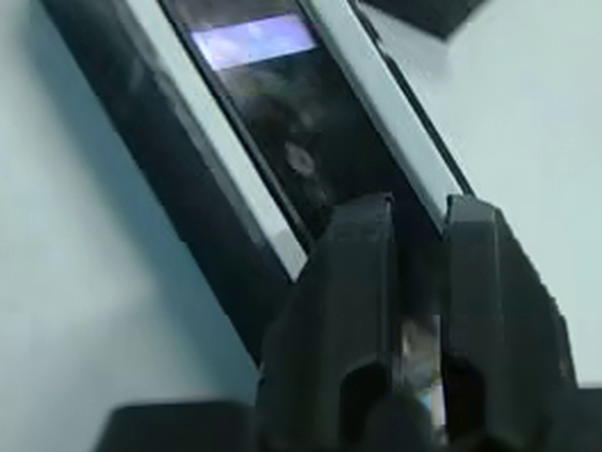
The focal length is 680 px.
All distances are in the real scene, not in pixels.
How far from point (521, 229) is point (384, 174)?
0.208 ft

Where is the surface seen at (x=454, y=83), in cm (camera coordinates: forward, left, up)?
(18.0, -4.2, 3.9)

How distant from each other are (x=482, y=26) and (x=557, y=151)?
4.4cm

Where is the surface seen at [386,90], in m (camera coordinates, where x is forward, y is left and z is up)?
(0.130, -0.016, 0.026)

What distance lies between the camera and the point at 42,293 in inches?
4.26

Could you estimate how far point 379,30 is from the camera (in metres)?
0.174

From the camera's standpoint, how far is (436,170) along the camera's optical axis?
0.418 ft

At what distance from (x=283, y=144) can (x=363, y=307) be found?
0.038 m

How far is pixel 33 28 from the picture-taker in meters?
0.125

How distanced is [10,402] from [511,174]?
0.128m

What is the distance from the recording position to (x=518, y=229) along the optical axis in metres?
0.168

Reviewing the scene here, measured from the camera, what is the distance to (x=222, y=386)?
0.113 m

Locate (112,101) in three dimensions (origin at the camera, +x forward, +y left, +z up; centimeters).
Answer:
(12.2, 3.1, 2.1)

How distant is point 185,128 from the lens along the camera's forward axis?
0.109 meters

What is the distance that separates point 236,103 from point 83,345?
44mm

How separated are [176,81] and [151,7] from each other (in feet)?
0.042

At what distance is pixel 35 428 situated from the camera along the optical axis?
0.327 feet

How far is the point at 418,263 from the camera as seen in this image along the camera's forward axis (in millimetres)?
116
